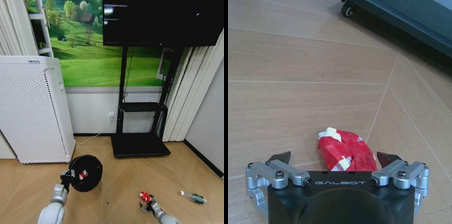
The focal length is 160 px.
the surface at x=304, y=120 range from camera:
25cm
real distance the surface at x=375, y=116 to the surface at x=441, y=206:
16cm
the surface at x=299, y=74 → the surface at x=443, y=195 length:
30cm
the surface at x=260, y=151 z-depth:
20cm
the surface at x=292, y=36 depth (from camera):
38cm
closest to lens, the surface at x=375, y=116 or the surface at x=443, y=195:
The surface at x=443, y=195
the surface at x=260, y=151–the surface at x=292, y=36 distance:
29cm
farther from viewpoint the surface at x=441, y=206 vs the surface at x=299, y=74:
The surface at x=299, y=74
